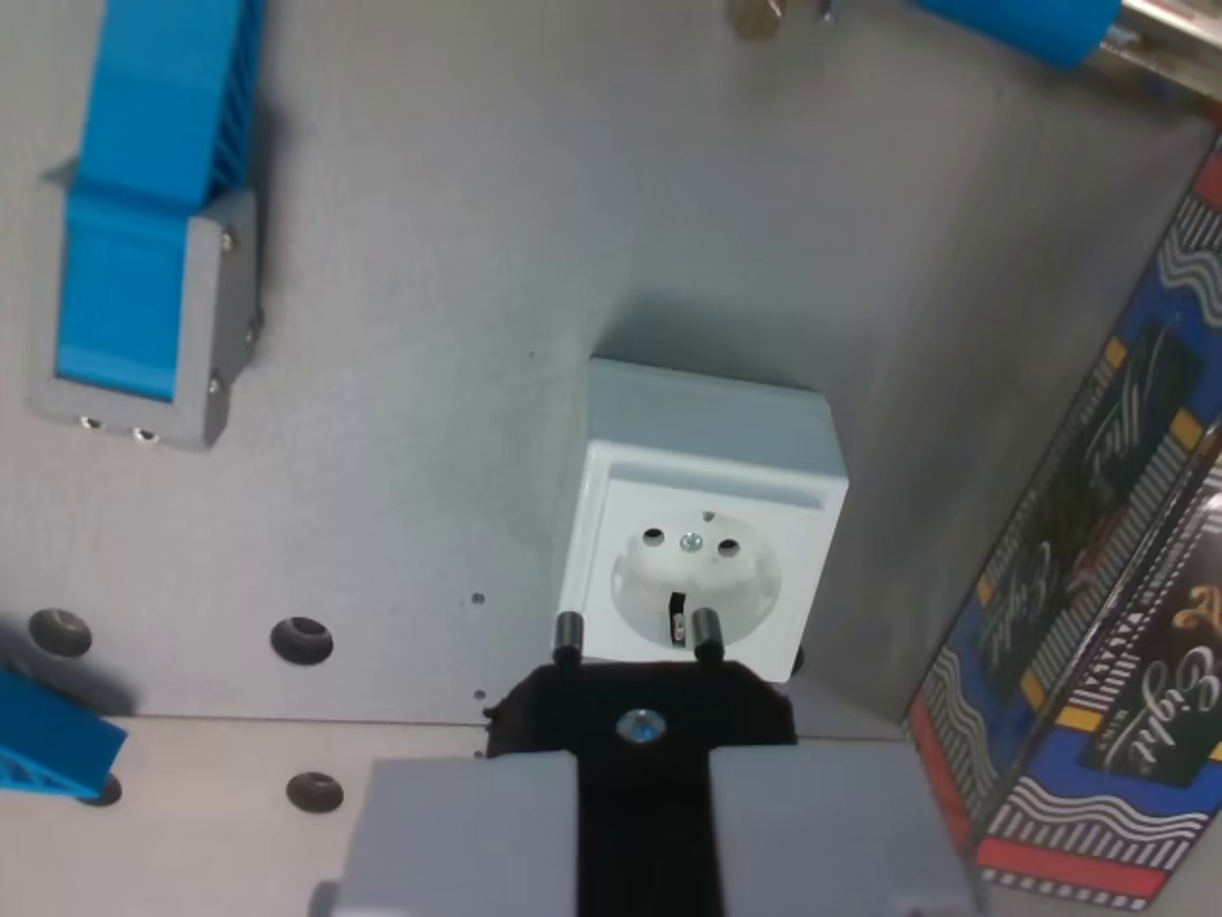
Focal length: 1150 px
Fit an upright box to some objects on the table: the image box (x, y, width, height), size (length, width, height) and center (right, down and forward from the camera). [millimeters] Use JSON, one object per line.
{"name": "white power socket", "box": [558, 359, 290, 323], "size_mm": [60, 59, 50], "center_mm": [20, 13, 290]}

